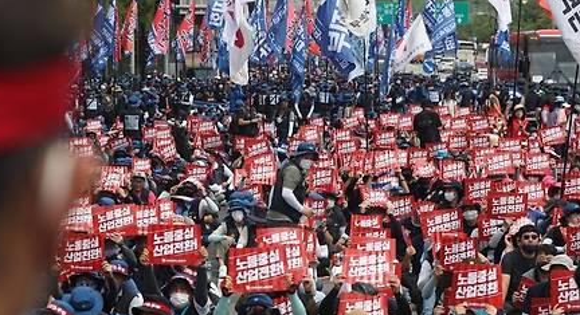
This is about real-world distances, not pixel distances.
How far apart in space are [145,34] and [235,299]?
61.2m

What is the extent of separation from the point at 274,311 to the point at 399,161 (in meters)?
10.7

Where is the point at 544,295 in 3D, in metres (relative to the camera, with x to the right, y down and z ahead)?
(1.57, 0.85, 9.47)

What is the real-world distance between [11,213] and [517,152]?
63.5 feet

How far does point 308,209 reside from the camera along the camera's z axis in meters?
14.7

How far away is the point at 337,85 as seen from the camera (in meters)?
50.5

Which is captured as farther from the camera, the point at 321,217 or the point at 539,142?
the point at 539,142

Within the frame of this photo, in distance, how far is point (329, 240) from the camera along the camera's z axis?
14067mm

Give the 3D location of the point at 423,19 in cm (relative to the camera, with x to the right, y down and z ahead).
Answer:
(300, -311, 3458)

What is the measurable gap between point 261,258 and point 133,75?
175 feet

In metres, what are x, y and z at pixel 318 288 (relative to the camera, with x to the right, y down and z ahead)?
(0.22, 1.02, 11.93)

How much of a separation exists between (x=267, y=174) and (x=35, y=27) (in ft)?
58.7

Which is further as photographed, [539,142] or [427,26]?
[427,26]

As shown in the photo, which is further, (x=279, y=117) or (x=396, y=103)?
(x=396, y=103)

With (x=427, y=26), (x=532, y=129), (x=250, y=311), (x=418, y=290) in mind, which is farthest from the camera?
(x=427, y=26)

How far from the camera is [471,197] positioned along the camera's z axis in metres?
15.5

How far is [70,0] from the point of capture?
1110 millimetres

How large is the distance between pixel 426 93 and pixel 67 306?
32.1 metres

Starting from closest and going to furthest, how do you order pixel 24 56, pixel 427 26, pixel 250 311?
pixel 24 56 < pixel 250 311 < pixel 427 26

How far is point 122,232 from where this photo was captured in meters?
12.8

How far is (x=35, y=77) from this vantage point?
103 cm

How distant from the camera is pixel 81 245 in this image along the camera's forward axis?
10638 mm

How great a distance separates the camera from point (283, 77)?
62.4m
